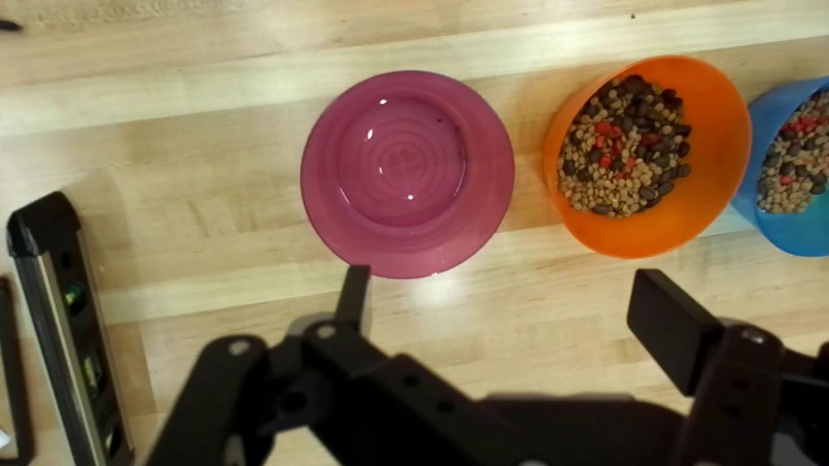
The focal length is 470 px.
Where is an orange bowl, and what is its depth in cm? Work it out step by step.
Pixel: (715, 155)
Endpoints: (612, 75), (690, 240)
Size in pixels = √((690 - 612)² + (240 - 75)²) = 183 px
Real size ≈ 11.3 cm
Distance = focal length · real size / size in pixels = 470 · 11.3 / 183 = 29.0 cm
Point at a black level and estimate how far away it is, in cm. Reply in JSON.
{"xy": [70, 310], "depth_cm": 29.0}
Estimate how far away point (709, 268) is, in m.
0.36
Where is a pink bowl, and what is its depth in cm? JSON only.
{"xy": [405, 162], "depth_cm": 29.4}
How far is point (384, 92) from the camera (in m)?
0.28
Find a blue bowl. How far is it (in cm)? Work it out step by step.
Pixel: (800, 233)
Endpoints: (780, 87), (780, 249)
Size in pixels = 249 - 87 = 162 px
Real size ≈ 10.6 cm
Distance = focal length · real size / size in pixels = 470 · 10.6 / 162 = 30.8 cm
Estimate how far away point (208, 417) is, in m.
0.09
